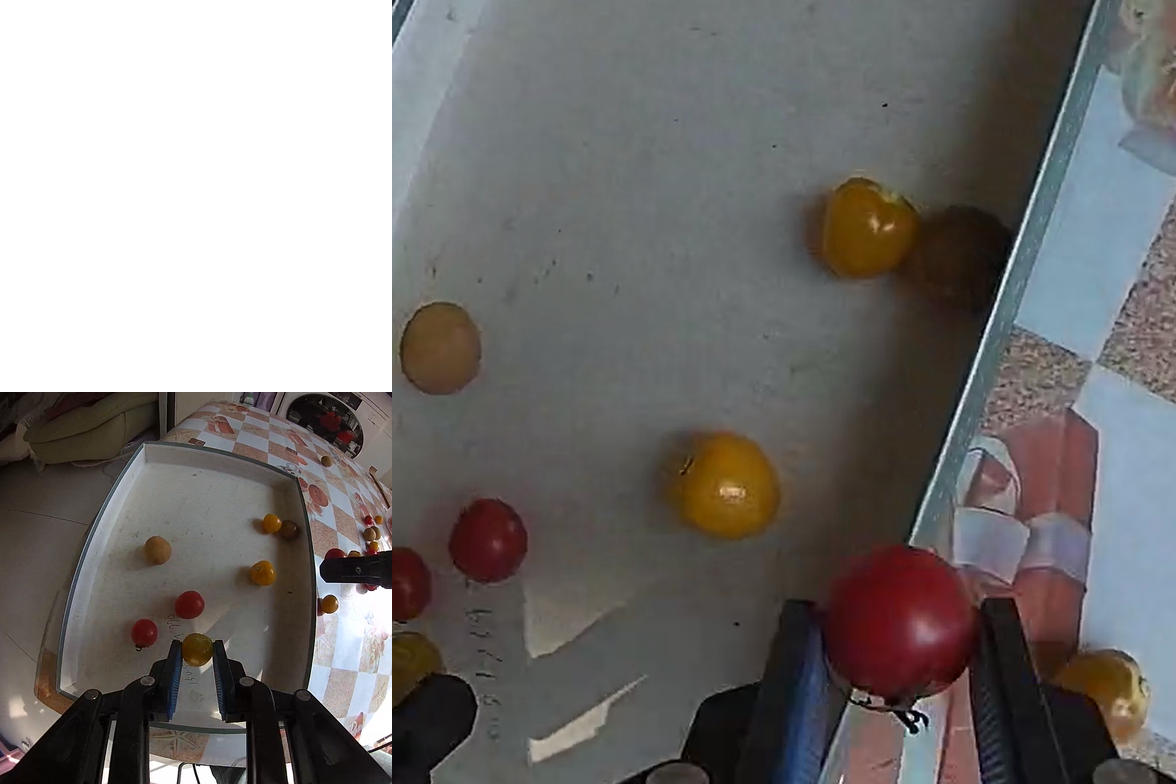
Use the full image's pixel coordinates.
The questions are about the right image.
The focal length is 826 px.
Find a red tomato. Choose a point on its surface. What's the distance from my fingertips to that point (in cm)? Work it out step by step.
Where the fingertips would meet: pixel (901, 647), depth ≈ 12.9 cm
Red tomato: pixel (902, 621), depth ≈ 10.7 cm
Forward = object depth - fingertip depth = 10.7 - 12.9 = -2.2 cm
Right of the fingertips ≈ 0.0 cm
Down from the fingertips ≈ -1.0 cm
Total distance = √(forward² + right² + down²) = √((-2.2)² + 0.0² + (-1.0)²) = 2.4 cm
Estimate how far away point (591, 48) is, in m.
0.215
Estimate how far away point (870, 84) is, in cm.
19.1
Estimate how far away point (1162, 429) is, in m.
0.172
